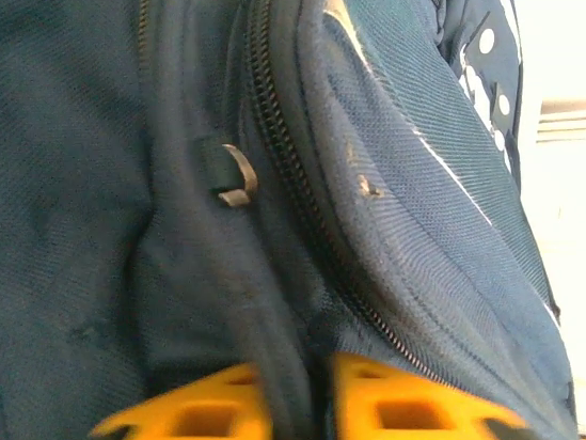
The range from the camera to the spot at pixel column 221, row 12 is 86 mm.
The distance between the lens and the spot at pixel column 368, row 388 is 73 mm.
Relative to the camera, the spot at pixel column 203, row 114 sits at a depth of 84 mm.
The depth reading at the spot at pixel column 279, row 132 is 78 mm.
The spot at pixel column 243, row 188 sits 80 mm from the camera.
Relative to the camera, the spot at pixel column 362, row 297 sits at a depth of 86 mm.
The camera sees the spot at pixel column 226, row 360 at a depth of 89 mm.
